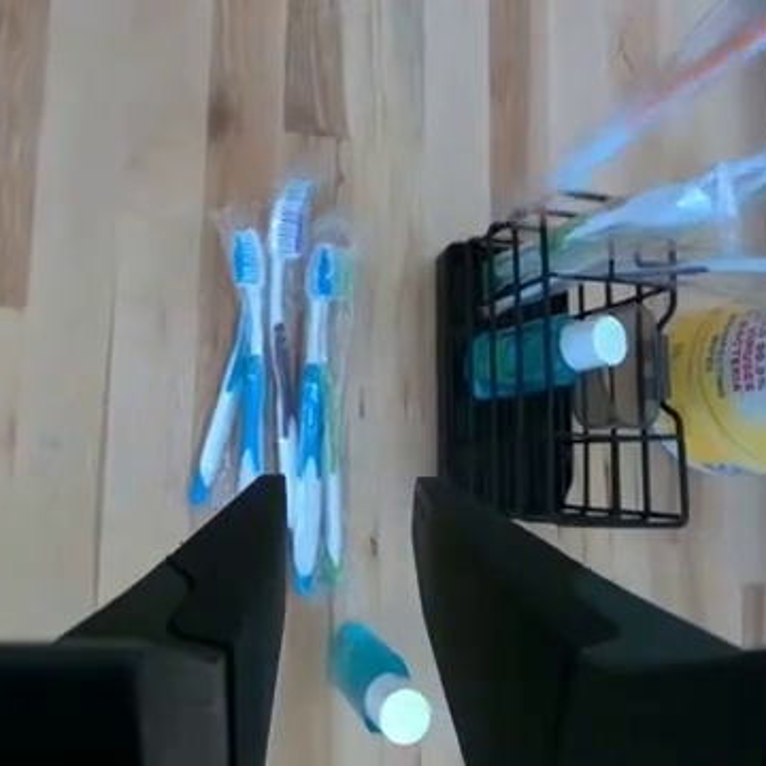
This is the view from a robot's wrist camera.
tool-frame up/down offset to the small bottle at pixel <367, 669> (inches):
6.9 down
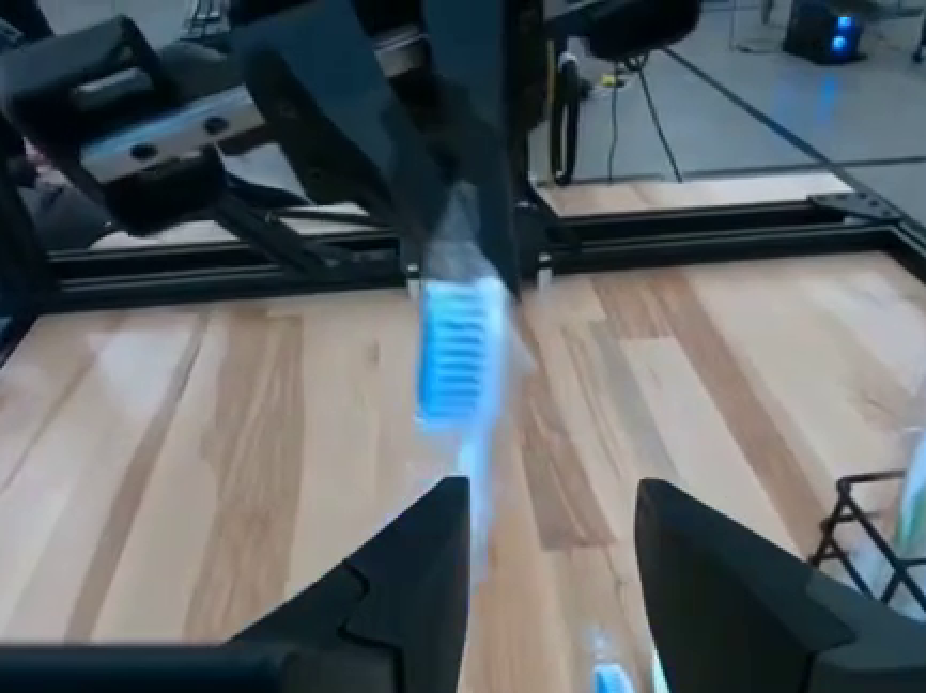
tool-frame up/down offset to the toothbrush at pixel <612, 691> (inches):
6.5 down
